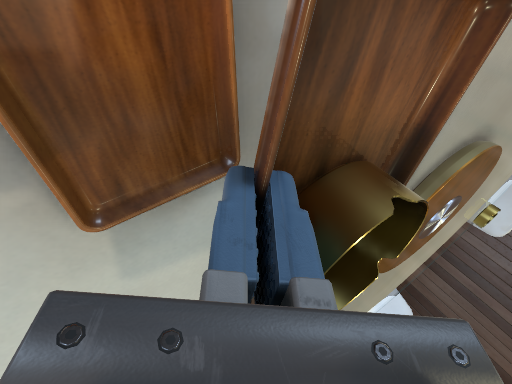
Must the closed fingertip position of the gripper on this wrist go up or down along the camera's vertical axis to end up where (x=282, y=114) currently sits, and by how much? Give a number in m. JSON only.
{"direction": "up", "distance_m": 0.028}

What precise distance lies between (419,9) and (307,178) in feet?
0.265

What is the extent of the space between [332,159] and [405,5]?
68 mm

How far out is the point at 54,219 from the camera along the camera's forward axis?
21.4 centimetres

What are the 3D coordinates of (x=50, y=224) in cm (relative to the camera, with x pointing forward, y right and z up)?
(21.4, -14.6, -2.3)

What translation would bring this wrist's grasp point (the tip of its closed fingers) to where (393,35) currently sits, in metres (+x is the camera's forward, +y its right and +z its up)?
(-0.014, 0.055, 0.066)

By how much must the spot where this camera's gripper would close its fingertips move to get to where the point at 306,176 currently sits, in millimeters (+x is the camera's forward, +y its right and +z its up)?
(15, 26, 12)

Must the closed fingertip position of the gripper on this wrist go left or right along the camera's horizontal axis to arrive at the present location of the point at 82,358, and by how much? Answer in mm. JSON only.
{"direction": "left", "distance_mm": 29}

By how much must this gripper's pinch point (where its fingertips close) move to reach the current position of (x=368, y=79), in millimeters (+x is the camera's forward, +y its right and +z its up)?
(-5, 48, 52)

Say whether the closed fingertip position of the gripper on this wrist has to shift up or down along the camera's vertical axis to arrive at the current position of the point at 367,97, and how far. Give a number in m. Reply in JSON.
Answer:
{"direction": "up", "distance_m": 0.047}

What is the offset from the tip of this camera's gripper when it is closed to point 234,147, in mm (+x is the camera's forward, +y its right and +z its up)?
(116, -17, 41)

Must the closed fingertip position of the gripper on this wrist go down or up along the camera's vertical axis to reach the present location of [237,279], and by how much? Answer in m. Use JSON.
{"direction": "down", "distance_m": 0.017}

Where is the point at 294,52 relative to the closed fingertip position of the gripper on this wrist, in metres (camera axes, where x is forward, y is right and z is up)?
(-0.051, 0.011, 0.042)

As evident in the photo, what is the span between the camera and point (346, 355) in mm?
61

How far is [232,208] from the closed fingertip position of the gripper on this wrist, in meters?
0.034

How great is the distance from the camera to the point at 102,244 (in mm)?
254

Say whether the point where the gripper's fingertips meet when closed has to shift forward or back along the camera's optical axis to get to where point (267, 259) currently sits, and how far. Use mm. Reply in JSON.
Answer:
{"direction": "back", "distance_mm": 33}

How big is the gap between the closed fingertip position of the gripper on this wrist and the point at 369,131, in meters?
0.073

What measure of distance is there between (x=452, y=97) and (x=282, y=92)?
0.128 meters

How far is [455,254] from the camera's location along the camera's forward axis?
331.2 centimetres
